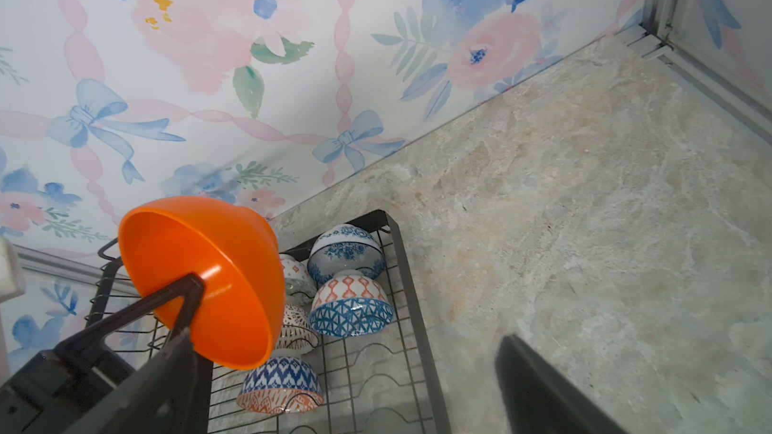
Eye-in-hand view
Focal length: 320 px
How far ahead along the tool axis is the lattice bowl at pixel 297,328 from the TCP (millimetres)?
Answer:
259 millimetres forward.
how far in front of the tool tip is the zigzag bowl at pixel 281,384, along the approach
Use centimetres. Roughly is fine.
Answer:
Approx. 18 centimetres.
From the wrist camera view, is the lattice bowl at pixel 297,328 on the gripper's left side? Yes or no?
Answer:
Yes.
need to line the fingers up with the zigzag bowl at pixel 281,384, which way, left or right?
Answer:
Hmm, left.
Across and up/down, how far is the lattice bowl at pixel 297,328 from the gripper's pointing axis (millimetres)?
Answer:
The gripper should go 67 millimetres left and 313 millimetres down.
